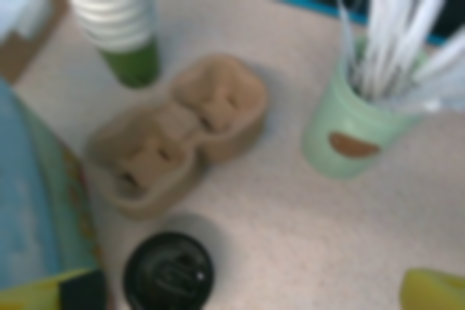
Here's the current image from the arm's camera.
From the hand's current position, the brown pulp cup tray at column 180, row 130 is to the left.
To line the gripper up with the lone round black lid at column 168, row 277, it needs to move 83 millimetres to the left.
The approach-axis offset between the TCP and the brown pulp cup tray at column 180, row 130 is 241 millimetres.
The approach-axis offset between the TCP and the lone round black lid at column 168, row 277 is 166 millimetres.
